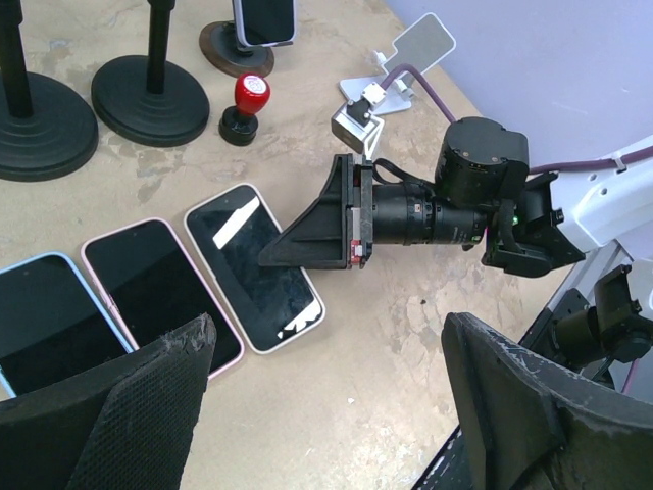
Given a maximum fingertip travel of 0.2 m, is the phone stand at pixel 151,104 within reach of the gripper?
Answer:
No
I'm trying to figure out which is farther from the gripper's fingertips, the white phone at pixel 259,25 or the pink-cased phone at pixel 106,298. Which is it?
Answer:
white phone
